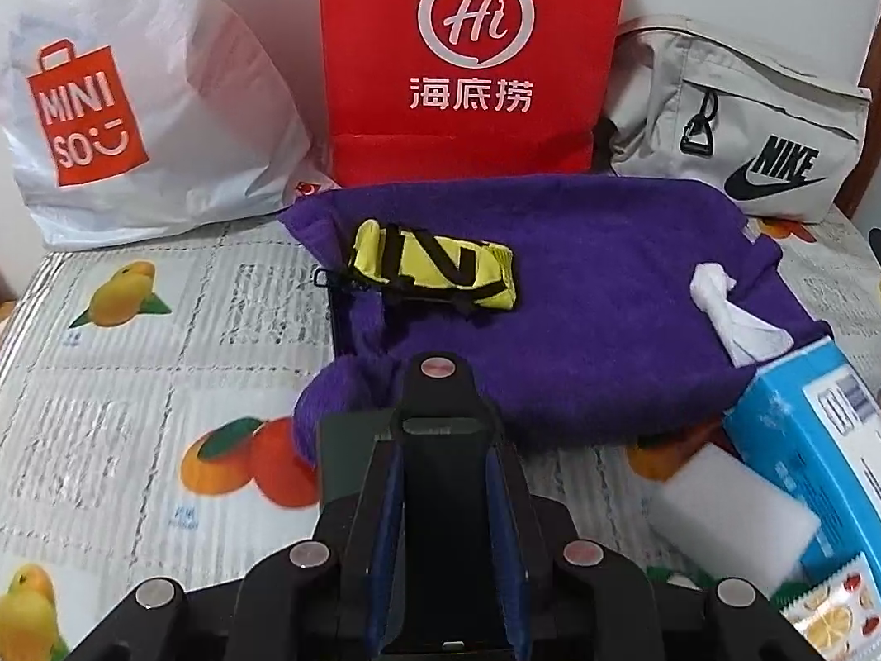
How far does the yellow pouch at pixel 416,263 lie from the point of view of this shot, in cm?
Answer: Approximately 31.6 cm.
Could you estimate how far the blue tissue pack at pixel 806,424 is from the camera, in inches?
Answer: Approximately 8.4 in.
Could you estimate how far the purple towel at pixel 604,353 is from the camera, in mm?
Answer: Approximately 311 mm.
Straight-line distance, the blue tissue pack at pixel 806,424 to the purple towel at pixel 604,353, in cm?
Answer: Approximately 13.6 cm.
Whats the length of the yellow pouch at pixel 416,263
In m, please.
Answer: Approximately 0.103 m.
